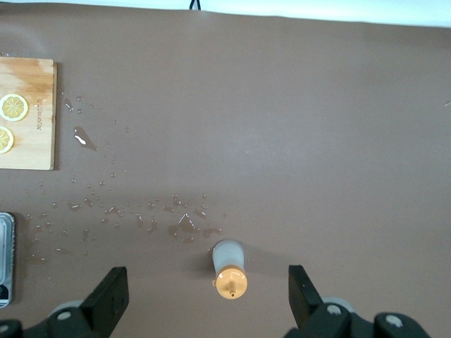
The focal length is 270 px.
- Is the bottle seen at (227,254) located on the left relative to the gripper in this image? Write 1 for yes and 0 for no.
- 0
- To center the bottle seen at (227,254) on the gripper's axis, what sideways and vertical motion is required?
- Right 1.5cm / down 15.6cm
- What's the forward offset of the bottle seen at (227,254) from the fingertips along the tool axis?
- Approx. 37.4cm
